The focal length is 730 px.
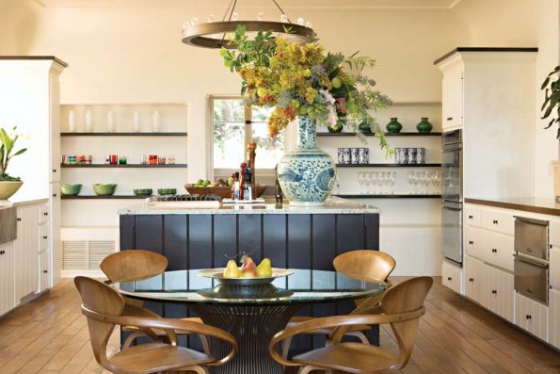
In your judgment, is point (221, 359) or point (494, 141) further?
point (494, 141)

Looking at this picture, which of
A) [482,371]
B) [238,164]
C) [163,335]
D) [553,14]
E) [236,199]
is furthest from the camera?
[238,164]

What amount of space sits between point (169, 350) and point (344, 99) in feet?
6.24

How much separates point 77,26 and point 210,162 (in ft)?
6.96

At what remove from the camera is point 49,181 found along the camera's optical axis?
6.96 meters

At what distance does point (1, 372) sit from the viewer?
4.13 meters

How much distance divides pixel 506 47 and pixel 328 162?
3375 mm

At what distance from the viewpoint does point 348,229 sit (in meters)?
4.28

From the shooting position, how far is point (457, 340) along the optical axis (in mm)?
4973

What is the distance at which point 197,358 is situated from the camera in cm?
272

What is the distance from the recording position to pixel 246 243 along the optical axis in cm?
422

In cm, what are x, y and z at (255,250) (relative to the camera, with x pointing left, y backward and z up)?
(14, -423, -37)

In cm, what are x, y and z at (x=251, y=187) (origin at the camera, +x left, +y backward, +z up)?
(19, -498, 0)

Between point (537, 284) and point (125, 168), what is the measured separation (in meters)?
5.05

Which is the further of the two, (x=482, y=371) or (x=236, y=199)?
(x=236, y=199)

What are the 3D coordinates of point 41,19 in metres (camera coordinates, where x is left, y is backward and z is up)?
(2.66, -8.07, 1.87)

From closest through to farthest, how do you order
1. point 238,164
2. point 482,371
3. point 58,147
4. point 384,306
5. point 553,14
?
point 384,306
point 482,371
point 553,14
point 58,147
point 238,164

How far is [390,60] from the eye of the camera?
27.0 ft

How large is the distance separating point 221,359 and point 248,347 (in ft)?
0.50

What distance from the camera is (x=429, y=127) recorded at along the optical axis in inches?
323

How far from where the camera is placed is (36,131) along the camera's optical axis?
274 inches

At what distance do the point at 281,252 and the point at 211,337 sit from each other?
1.33 m

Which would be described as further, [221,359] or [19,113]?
[19,113]
